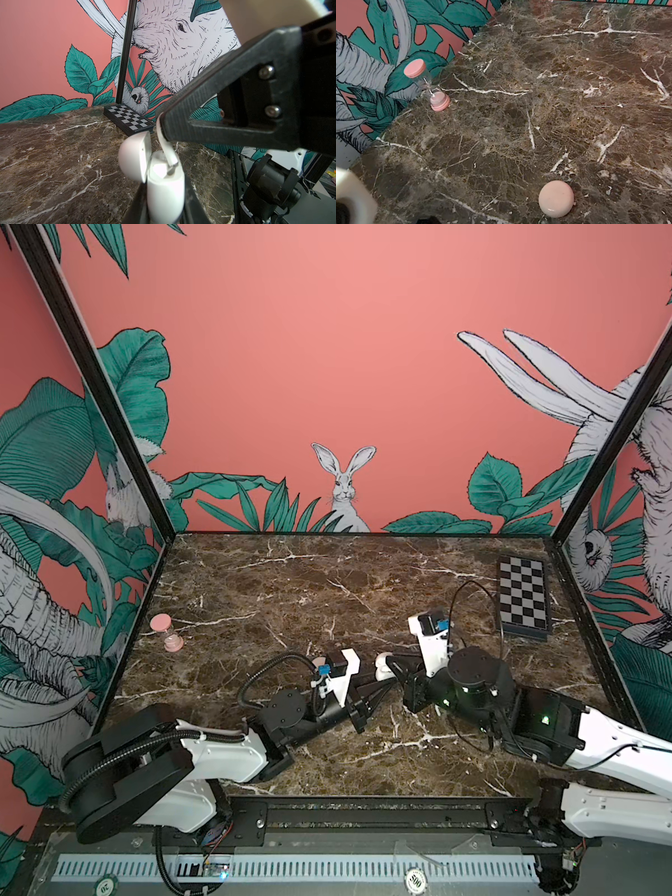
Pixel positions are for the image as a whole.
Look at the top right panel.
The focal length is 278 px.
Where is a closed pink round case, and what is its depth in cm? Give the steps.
Location: (555, 200)
Endpoints: (543, 186), (569, 212)
Size in the image = sqrt((569 - 543)^2 + (212 - 186)^2) = 37 px
Real size: about 4.8 cm
Depth = focal length * real size / size in the image = 278 * 4.8 / 37 = 36.1 cm
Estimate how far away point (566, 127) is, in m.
0.466
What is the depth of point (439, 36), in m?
0.725
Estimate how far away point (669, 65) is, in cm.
47.0
